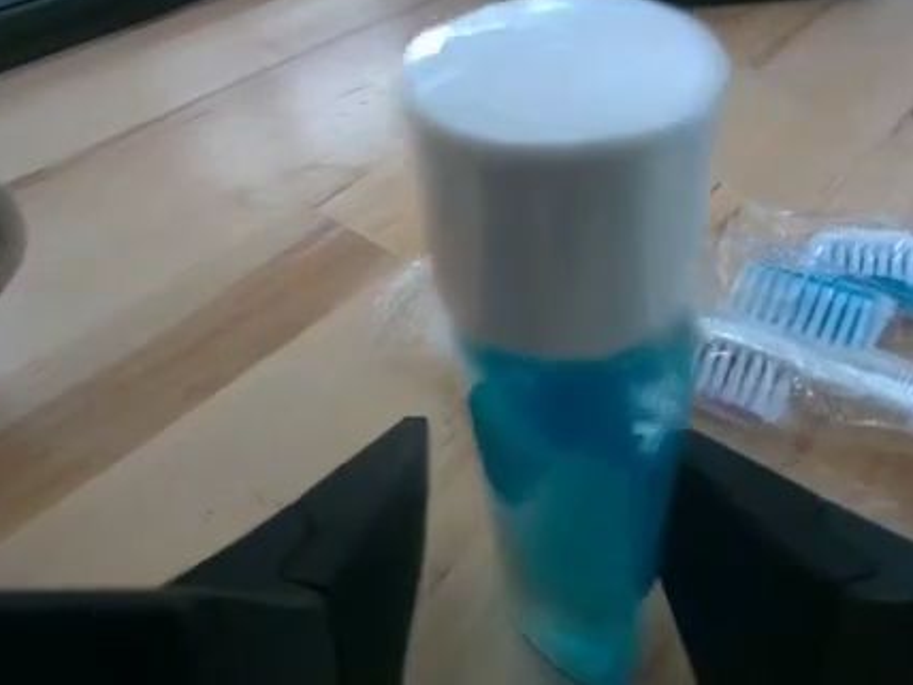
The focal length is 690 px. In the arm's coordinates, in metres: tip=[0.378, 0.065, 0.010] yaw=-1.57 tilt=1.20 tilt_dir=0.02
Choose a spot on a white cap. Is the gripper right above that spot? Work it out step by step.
White cap: pixel (570, 195)
Going straight down, the gripper lands at: (537, 505)
Gap right in the image ≈ -0.001 m
Gap up in the image ≈ -0.033 m, after correcting for the viewing angle (in raw pixels, the point is above the landing spot)
Image right, in the arm's axes = (cos(yaw), sin(yaw)) = (cos(-1.57), sin(-1.57)) = (0.001, -1.000)
Image up, in the arm's axes = (-sin(yaw), cos(yaw)) = (1.000, 0.001)
Move = gap right × image right + gap up × image up = -0.001 × (0.001, -1.000) + (-0.033) × (1.000, 0.001) = (-0.033, 0.001) m
New position = tip + move = (0.378, 0.065) + (-0.033, 0.001) = (0.345, 0.066) m
Distance to move = √((-0.033)² + 0.001²) = 0.033 m
Lined up (within 0.02 m)? 0.033 ≥ 0.02, so no
